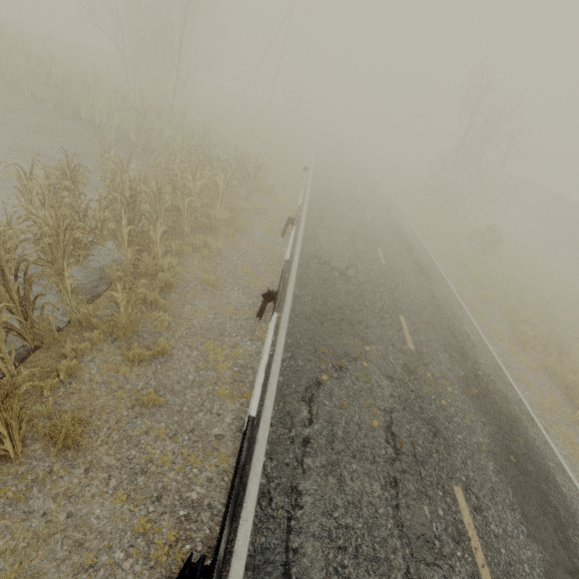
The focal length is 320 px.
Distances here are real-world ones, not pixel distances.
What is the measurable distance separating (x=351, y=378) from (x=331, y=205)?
1205 cm

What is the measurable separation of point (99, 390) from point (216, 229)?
6.48 m

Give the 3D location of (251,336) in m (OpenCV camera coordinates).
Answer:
(-0.86, 1.06, 7.27)

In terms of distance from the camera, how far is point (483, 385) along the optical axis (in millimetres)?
8734

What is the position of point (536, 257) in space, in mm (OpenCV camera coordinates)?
(20658, -2757, 26237)

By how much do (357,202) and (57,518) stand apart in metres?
19.0

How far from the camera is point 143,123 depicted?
44.5ft

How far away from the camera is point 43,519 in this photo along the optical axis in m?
3.77

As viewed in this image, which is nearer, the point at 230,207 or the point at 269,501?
the point at 269,501

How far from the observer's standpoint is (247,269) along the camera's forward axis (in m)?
9.28

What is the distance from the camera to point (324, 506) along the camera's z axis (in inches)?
188

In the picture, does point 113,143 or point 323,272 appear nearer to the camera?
point 323,272

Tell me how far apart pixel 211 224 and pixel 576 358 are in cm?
1469

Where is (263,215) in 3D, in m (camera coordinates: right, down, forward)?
(-1.09, -3.10, 13.13)

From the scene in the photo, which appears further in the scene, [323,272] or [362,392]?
[323,272]

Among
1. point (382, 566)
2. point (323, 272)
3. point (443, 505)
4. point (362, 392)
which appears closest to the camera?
point (382, 566)

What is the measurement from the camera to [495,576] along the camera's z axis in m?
4.80

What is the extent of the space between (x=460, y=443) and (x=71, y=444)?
6.92 m

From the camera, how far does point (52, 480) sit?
4.07 m

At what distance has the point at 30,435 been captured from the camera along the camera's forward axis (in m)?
4.35

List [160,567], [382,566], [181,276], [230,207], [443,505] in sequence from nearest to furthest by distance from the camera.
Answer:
[160,567] → [382,566] → [443,505] → [181,276] → [230,207]

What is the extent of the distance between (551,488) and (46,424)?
920 cm
